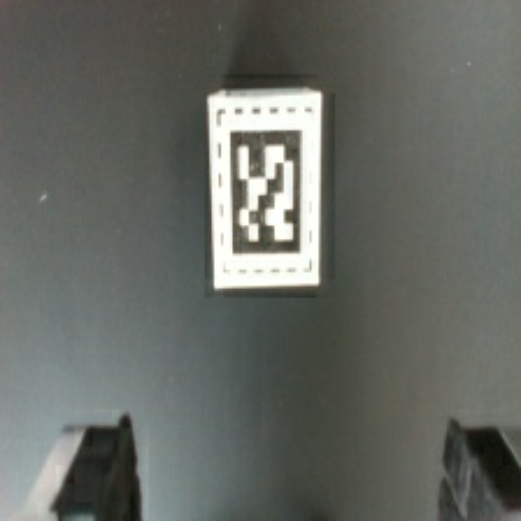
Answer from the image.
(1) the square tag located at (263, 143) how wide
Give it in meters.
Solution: 0.031 meters.
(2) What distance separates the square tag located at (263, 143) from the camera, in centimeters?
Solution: 10.0 centimeters.
